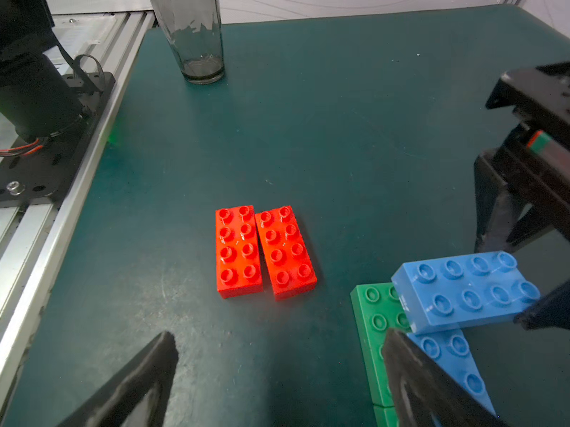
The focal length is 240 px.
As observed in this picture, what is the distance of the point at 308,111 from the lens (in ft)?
1.038

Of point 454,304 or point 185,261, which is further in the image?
point 185,261

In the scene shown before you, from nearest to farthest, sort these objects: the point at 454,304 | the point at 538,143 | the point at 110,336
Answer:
the point at 538,143
the point at 454,304
the point at 110,336

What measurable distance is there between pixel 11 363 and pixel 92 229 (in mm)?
99

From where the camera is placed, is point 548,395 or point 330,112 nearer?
point 548,395

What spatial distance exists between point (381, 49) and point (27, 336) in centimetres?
55.2

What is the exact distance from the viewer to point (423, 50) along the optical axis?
1.383ft

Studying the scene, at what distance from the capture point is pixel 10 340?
15.7 cm

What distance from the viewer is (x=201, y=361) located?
0.163m

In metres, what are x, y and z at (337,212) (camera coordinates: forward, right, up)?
(0.235, 0.050, 0.001)

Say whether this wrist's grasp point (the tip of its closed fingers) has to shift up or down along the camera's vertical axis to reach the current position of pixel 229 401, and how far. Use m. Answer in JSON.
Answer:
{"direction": "down", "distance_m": 0.063}

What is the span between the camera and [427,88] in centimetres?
35.8

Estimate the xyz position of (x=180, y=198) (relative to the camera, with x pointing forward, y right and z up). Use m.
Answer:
(0.231, -0.104, 0.014)

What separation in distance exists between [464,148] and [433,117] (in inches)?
2.25

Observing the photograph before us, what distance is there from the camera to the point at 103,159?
9.90 inches

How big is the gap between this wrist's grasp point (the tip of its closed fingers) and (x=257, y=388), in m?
0.086

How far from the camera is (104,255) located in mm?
196

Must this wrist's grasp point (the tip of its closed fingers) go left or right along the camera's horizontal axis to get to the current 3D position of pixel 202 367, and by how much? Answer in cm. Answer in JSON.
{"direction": "left", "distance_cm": 5.2}

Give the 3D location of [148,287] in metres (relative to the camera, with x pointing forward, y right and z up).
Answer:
(0.185, -0.109, -0.055)

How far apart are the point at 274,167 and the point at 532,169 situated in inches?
7.61

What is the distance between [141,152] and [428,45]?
1.618 feet

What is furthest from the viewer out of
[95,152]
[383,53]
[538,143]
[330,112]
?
[383,53]

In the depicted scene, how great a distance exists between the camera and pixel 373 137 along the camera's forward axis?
0.295 meters

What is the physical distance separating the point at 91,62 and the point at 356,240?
1.503ft

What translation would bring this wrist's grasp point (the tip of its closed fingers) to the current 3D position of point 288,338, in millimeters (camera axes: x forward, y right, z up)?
(80, 7, -35)

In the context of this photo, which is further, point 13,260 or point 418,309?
point 13,260

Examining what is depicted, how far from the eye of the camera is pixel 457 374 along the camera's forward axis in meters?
0.137
